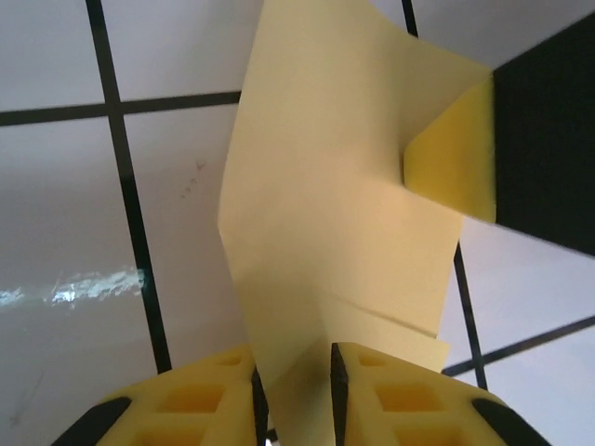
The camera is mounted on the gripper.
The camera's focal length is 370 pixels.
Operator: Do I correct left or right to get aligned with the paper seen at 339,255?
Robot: To reach the paper seen at 339,255, the hand has to go right.
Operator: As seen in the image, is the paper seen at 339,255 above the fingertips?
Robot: Yes.
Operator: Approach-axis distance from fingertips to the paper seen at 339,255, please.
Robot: The paper seen at 339,255 lies ahead of the gripper tips, along the gripper axis, by 2.6 centimeters.
